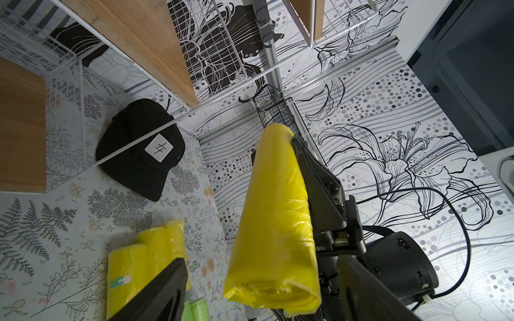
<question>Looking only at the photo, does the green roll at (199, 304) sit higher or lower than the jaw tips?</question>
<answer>In the photo, the green roll at (199, 304) appears lower than the jaw tips.</answer>
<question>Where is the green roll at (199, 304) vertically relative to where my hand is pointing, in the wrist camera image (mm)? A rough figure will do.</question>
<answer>351 millimeters down in the wrist view.</answer>
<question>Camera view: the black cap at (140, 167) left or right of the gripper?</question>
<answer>Easy: left.</answer>
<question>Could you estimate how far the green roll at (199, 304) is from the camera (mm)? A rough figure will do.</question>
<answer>394 millimeters from the camera.</answer>
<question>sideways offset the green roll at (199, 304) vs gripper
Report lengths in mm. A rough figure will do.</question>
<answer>Probably 134 millimeters to the left.</answer>
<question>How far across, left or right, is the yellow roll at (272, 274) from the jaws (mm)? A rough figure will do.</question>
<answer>About 6 millimeters to the right.</answer>
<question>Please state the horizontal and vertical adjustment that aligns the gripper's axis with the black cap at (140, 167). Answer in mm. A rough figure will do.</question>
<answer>It's 266 millimeters to the left and 104 millimeters down.</answer>
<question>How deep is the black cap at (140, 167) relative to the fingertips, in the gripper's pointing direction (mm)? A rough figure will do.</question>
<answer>About 289 millimeters, forward only.</answer>
